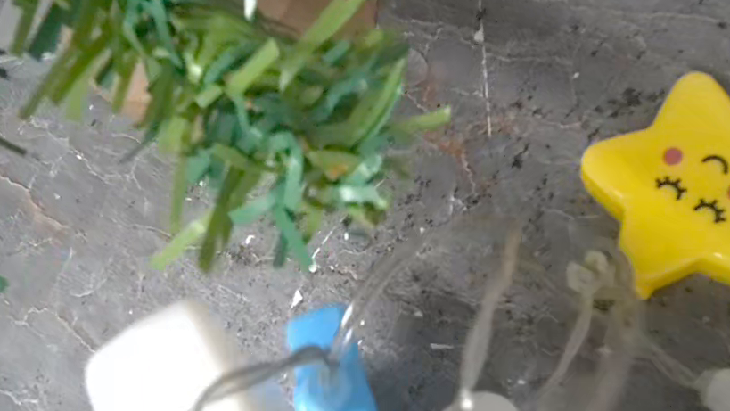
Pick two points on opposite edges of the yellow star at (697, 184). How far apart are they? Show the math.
True span: about 5.1 cm
Opposite edges: (669, 283), (724, 91)
Span in pixels = sqrt((724 - 669)^2 + (283 - 91)^2) = 200 px
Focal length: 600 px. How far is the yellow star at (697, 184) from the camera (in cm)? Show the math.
Distance = focal length * true span / span in pixels = 600 * 5.1 / 200 = 15.3 cm
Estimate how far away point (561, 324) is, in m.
0.176
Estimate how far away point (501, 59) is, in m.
0.201
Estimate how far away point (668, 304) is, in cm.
16.7
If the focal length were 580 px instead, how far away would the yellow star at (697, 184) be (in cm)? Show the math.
Distance = focal length * true span / span in pixels = 580 * 5.1 / 200 = 14.8 cm
